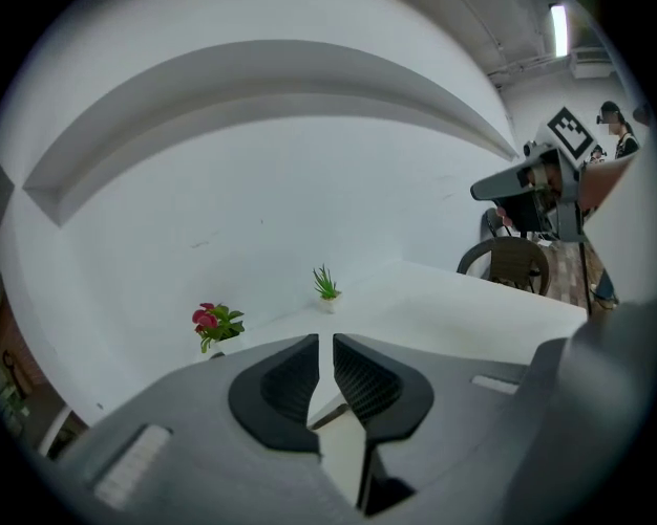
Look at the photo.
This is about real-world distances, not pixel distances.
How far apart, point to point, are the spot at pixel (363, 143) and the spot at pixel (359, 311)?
21.8 inches
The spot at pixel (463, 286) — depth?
13.8 inches
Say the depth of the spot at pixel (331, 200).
18.3 inches
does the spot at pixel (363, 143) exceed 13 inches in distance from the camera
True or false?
true
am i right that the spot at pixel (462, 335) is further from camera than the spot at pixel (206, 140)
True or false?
false
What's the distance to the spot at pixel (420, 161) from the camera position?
23.2 inches
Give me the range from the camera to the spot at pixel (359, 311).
15.7 inches
